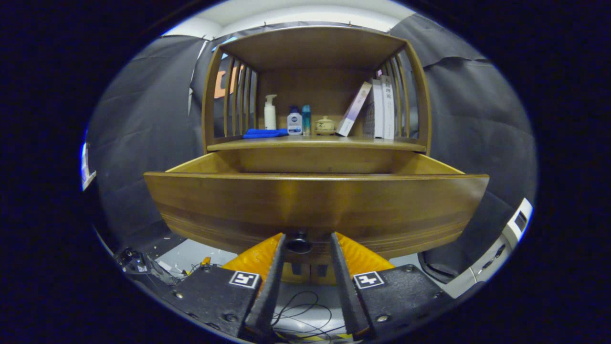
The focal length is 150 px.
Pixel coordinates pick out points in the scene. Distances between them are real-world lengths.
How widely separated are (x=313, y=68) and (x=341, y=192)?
25.96 inches

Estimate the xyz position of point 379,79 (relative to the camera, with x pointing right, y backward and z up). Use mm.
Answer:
(236, -378, 369)

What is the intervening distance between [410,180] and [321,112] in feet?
1.82

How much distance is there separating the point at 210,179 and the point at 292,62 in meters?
0.60

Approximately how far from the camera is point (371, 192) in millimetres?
130

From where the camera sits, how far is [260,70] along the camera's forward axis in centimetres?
49.9

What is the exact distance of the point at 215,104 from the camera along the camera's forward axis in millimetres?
824

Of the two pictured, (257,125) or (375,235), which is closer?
(375,235)

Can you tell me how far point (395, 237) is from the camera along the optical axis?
0.495 ft

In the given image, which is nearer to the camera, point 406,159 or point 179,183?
point 179,183

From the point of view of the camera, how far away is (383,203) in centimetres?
13.3

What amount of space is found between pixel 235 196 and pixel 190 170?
0.17 metres

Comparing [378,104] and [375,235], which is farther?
[378,104]

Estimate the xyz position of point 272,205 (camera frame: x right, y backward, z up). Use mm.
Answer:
(-36, -142, -34)

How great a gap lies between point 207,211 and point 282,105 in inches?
22.82

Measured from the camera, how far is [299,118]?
1.853 feet

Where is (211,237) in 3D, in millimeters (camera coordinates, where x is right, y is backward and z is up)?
(-147, -175, -107)

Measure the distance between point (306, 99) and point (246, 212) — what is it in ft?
1.92

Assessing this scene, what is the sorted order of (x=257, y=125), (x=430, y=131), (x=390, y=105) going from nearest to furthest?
(x=430, y=131) < (x=390, y=105) < (x=257, y=125)

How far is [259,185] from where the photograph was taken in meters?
0.14

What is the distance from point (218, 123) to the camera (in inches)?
34.45

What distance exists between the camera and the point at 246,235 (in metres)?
0.16

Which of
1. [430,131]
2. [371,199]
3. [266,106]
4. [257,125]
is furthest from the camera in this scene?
[257,125]
